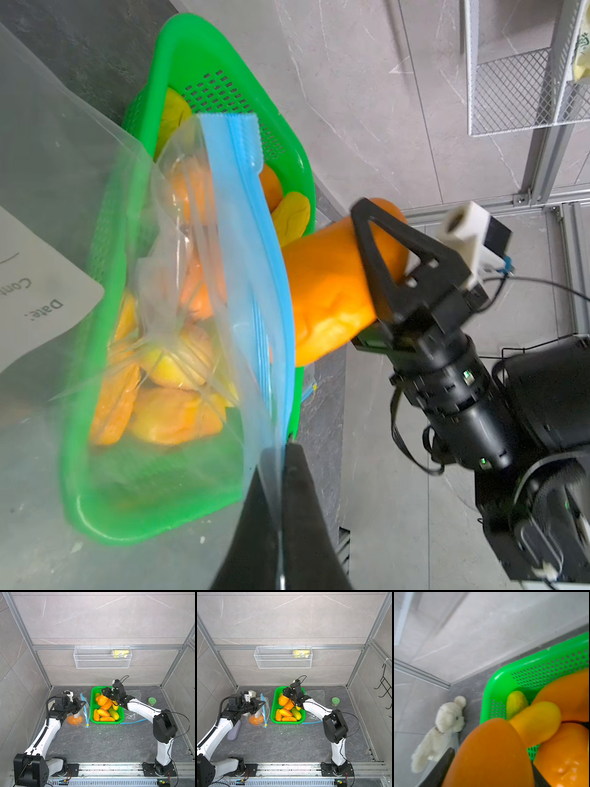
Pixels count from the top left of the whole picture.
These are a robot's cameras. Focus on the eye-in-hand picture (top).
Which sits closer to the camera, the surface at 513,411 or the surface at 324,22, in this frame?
the surface at 513,411

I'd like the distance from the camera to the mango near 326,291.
8.1 inches

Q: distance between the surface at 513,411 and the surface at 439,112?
19.2 inches

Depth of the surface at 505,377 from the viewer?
9.4 inches

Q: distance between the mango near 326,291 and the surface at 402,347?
2.5 inches

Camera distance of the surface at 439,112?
21.7 inches

